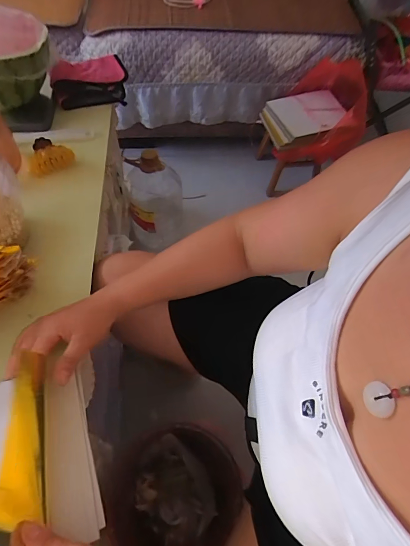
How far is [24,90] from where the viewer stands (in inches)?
25.92

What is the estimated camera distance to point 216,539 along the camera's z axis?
59.6 centimetres

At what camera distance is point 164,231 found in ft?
3.81

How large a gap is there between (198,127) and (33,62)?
2.469ft

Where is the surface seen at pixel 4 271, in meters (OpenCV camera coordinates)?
(-0.264, -0.001, 0.458)

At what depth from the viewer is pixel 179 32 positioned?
3.428 ft

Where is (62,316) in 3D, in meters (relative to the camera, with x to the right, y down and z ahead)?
(-0.181, 0.056, 0.440)

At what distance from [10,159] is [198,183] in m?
0.81

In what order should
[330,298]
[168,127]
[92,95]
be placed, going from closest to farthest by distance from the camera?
[330,298] < [92,95] < [168,127]

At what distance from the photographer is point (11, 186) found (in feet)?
1.79

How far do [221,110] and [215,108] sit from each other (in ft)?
0.09

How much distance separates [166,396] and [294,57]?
112.1 centimetres

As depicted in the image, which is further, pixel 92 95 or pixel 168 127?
pixel 168 127

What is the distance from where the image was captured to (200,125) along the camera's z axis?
1284 mm

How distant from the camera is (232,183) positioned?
1.39 meters

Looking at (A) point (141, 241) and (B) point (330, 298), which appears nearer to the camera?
(B) point (330, 298)

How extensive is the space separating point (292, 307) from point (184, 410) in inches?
26.06

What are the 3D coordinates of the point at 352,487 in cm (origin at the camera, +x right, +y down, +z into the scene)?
(11.2, 16.2, 26.3)

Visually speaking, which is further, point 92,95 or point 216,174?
point 216,174

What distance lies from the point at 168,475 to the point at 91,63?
916 millimetres

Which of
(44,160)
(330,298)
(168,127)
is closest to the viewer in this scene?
(330,298)

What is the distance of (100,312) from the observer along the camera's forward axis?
0.44m

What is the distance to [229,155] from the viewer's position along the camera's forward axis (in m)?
1.43
